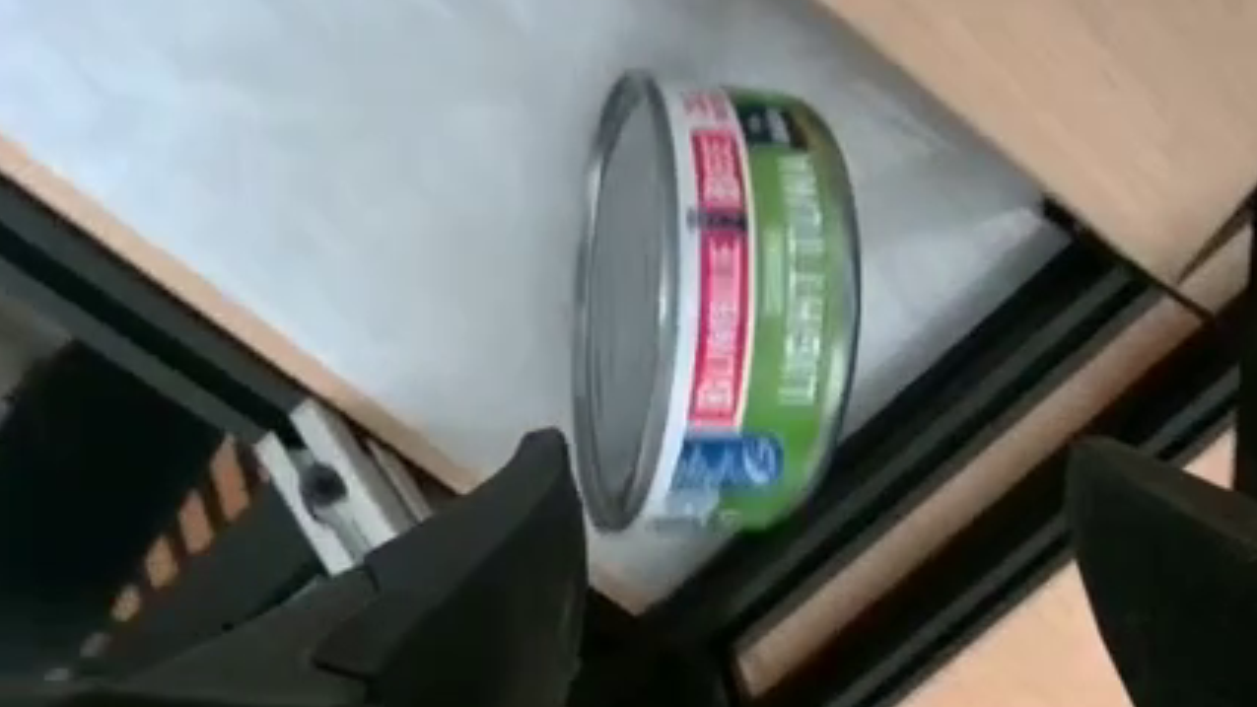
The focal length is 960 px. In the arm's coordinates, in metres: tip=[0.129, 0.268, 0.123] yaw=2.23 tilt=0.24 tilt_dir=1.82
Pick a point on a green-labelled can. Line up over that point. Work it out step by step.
Green-labelled can: at (720, 258)
Spot straight below the gripper: (745, 283)
Gap right in the picture ≈ -0.004 m
Gap up in the picture ≈ 0.004 m
Picture right, in the arm's axes = (cos(yaw), sin(yaw)) = (cos(2.23), sin(2.23)) = (-0.612, 0.790)
Picture up, in the arm's axes = (-sin(yaw), cos(yaw)) = (-0.790, -0.612)
Move = gap right · picture right + gap up · picture up = -0.004 · (-0.612, 0.790) + 0.004 · (-0.790, -0.612) = (-0.001, -0.006) m
Goal = tip + move = (0.129, 0.268) + (-0.001, -0.006) = (0.128, 0.262) m
Distance to move = √((-0.001)² + (-0.006)²) = 0.006 m
Already lined up (within 0.02 m)? 0.006 < 0.02, so yes
